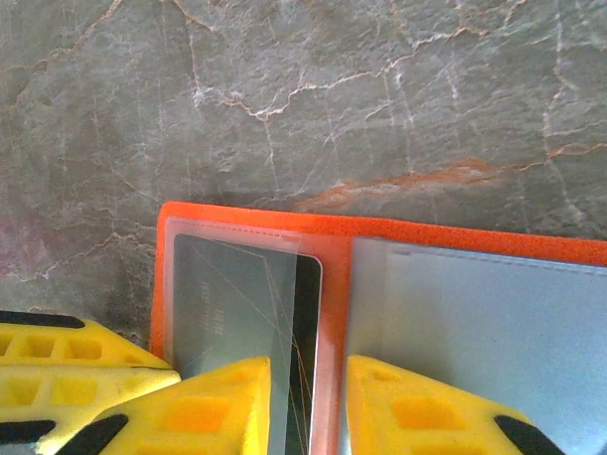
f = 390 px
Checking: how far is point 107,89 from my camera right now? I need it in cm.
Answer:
14.3 cm.
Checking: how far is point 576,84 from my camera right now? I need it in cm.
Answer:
7.7 cm.
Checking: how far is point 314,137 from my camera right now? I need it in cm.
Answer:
10.5 cm.
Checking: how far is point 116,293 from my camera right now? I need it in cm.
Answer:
14.6 cm.
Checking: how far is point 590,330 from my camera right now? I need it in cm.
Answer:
7.3 cm.
